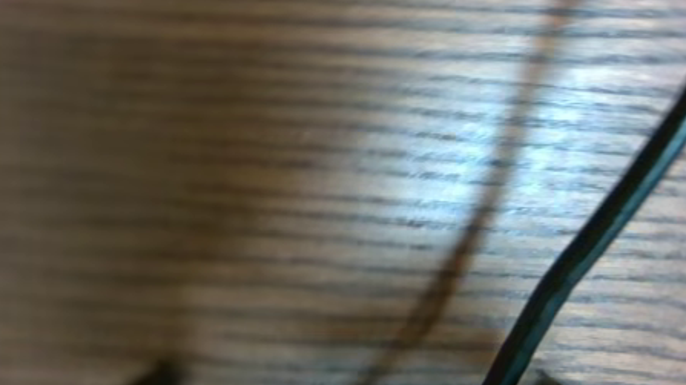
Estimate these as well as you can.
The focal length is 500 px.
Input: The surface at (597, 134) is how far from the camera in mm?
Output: 99 mm.
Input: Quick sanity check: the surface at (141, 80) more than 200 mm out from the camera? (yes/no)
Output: No.
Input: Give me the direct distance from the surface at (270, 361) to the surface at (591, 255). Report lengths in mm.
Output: 71 mm.
